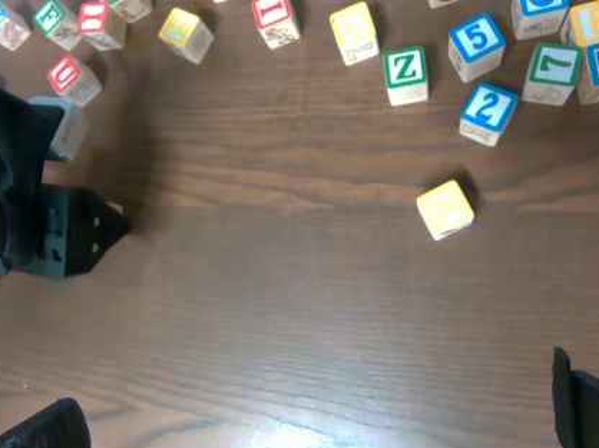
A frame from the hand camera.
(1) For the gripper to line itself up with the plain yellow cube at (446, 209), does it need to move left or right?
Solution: right
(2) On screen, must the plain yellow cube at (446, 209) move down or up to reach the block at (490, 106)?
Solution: up
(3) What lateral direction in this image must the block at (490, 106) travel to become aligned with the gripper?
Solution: left
